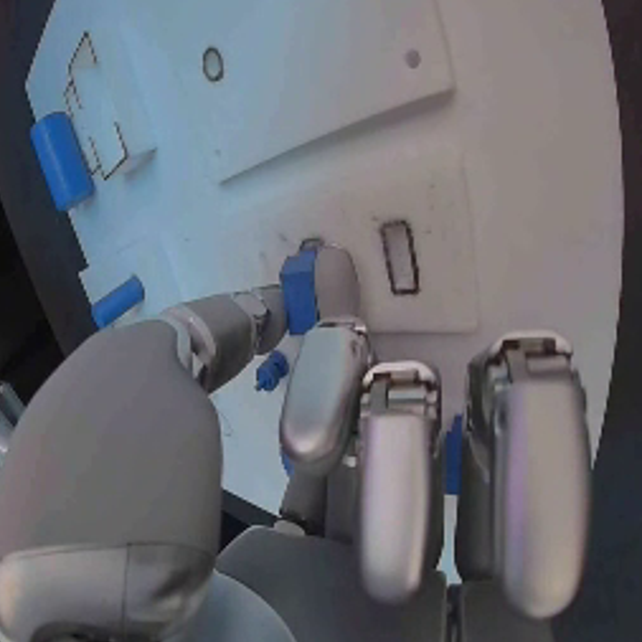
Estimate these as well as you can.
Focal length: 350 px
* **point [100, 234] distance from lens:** 26.1cm.
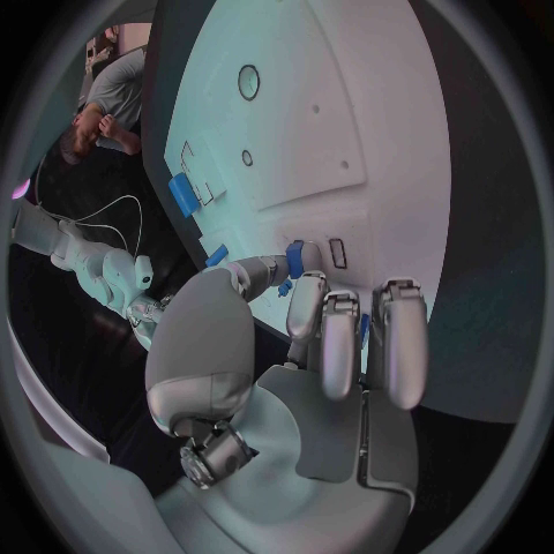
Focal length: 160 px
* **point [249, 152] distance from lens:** 11.8cm.
